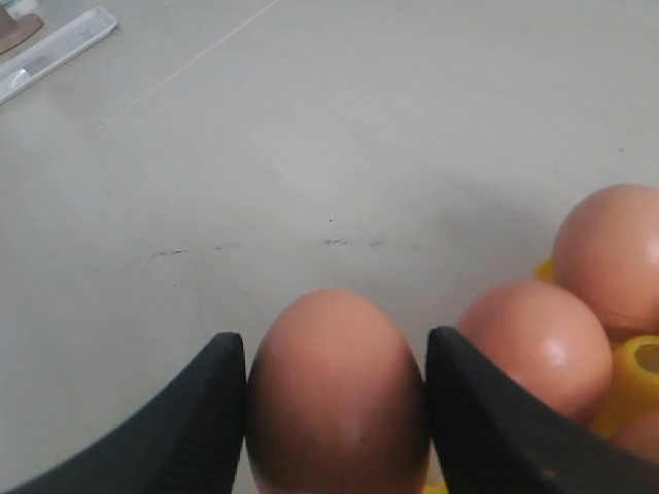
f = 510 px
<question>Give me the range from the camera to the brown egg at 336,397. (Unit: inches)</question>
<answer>4 inches</answer>
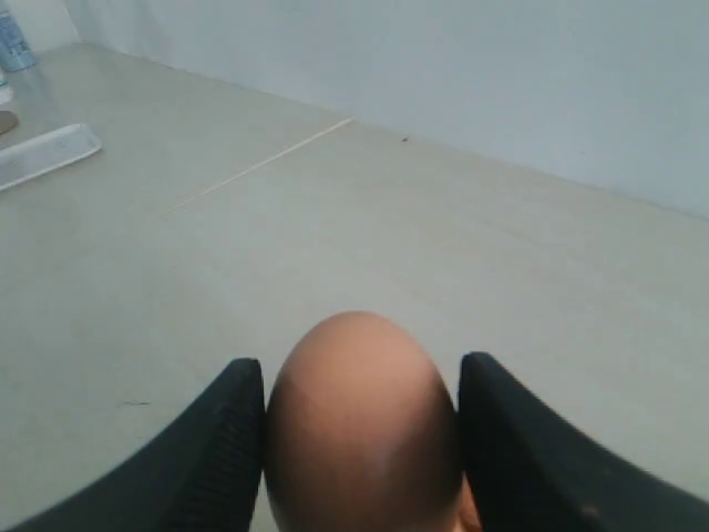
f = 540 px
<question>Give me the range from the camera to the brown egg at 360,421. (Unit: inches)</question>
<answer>4 inches</answer>
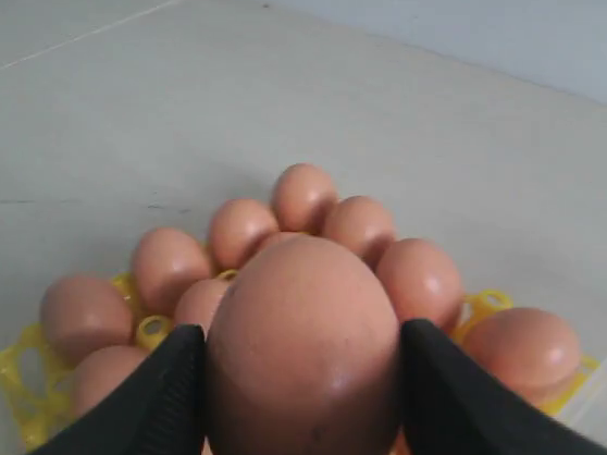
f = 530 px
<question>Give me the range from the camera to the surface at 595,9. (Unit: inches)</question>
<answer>18 inches</answer>
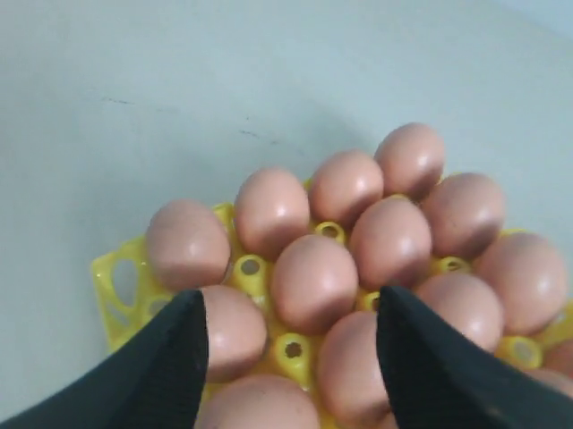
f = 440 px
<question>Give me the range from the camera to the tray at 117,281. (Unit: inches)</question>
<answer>10 inches</answer>
